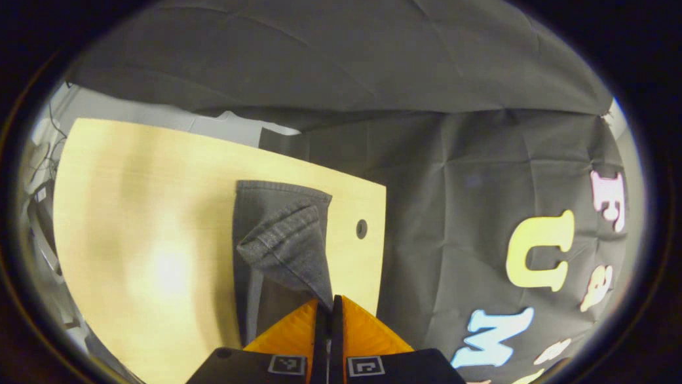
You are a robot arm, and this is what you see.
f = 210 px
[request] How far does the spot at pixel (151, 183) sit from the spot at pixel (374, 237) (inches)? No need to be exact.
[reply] 29 in
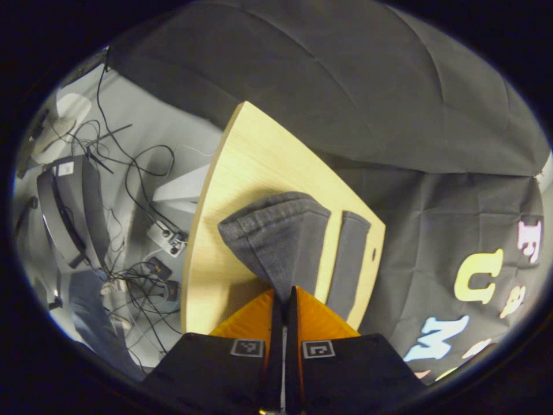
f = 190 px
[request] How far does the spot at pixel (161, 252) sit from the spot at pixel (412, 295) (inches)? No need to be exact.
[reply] 60 in
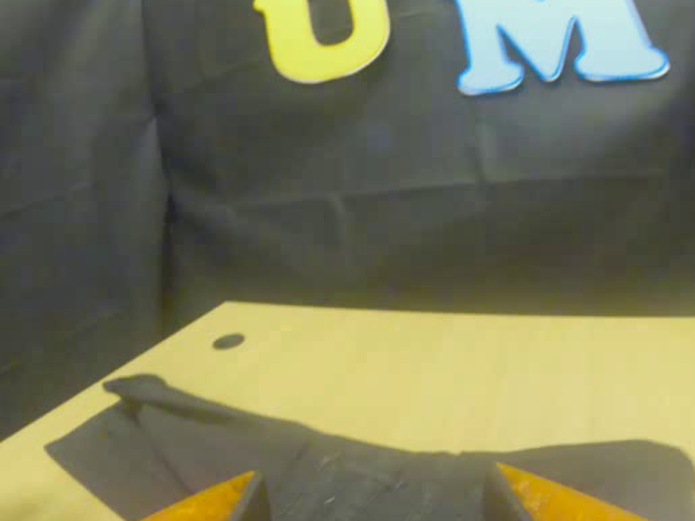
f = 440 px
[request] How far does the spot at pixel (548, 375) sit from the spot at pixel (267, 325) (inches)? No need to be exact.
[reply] 18 in
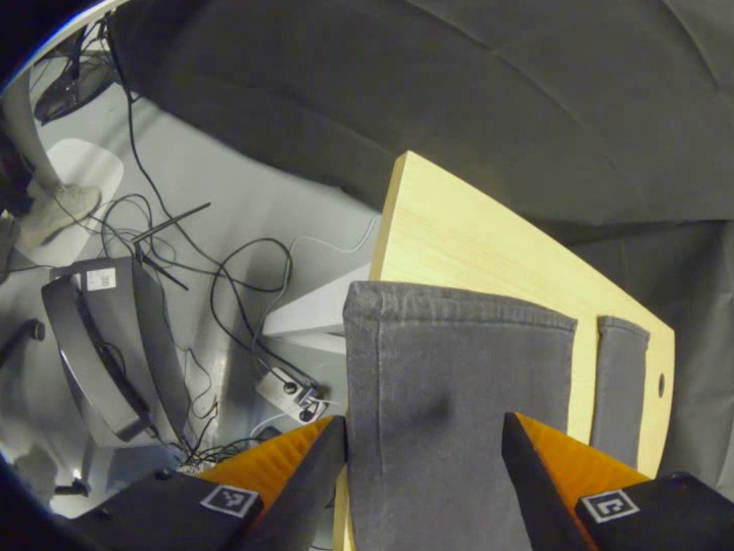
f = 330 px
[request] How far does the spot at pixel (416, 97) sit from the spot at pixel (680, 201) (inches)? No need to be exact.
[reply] 41 in
